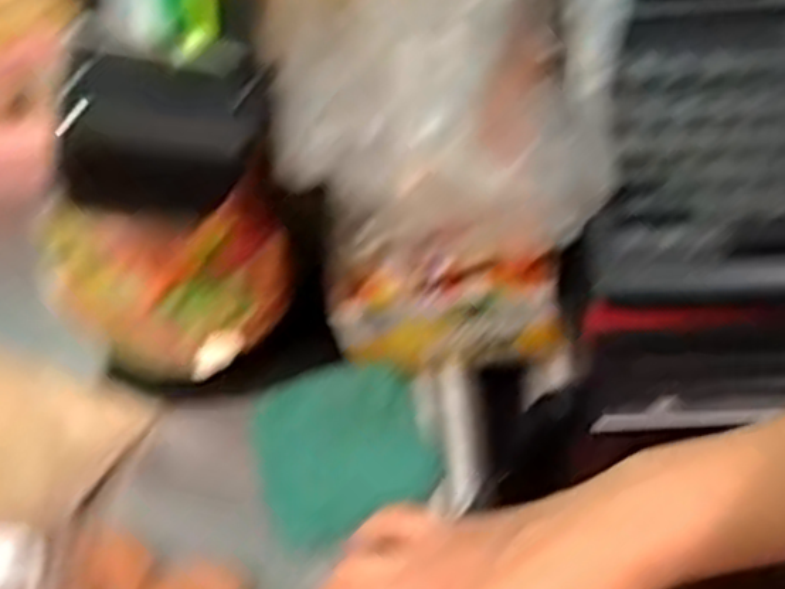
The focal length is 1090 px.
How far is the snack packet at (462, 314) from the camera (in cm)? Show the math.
Opposite edges: (330, 319), (562, 311)
Actual size ≈ 13.8 cm
Size in the image = sqrt((562 - 330)^2 + (319 - 311)^2) = 232 px
Depth = focal length * actual size / size in the image = 1090 * 13.8 / 232 = 64.8 cm
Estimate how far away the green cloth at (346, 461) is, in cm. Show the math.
Opposite edges: (261, 499), (430, 425)
Actual size ≈ 10.9 cm
Size in the image = sqrt((430 - 261)^2 + (499 - 425)^2) = 184 px
Depth = focal length * actual size / size in the image = 1090 * 10.9 / 184 = 64.6 cm
